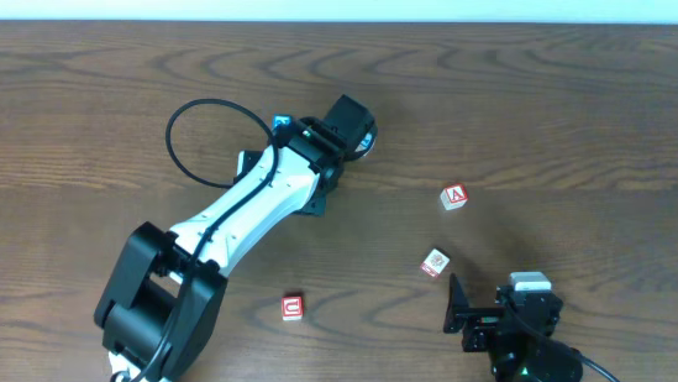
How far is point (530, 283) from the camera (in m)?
0.756
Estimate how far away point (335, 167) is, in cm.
61.8
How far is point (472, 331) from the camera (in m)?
0.700
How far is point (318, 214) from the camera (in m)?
0.796
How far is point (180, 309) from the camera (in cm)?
47.4
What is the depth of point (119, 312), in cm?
50.4
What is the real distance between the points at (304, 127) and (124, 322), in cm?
28.2
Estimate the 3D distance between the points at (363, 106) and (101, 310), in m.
0.376
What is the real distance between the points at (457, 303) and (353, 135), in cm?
24.9
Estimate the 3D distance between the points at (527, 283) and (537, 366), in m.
0.209
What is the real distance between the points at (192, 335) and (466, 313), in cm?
37.6
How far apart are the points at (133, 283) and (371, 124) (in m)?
0.365
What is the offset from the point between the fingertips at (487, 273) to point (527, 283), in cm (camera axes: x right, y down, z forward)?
5.4, 1.3, -0.6
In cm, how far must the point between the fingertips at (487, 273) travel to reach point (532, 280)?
5.9
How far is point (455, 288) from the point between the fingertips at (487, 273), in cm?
7.0
